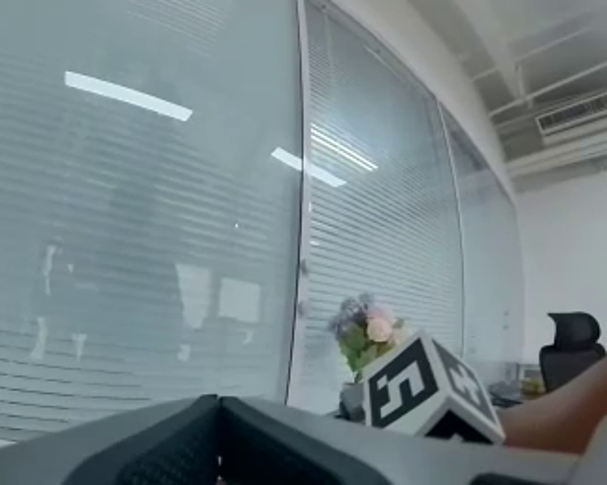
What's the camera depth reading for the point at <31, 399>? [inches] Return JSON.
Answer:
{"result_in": 10.8}
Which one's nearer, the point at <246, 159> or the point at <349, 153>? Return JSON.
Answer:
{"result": "point at <246, 159>"}
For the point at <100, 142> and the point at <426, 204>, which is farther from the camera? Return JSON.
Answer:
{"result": "point at <426, 204>"}
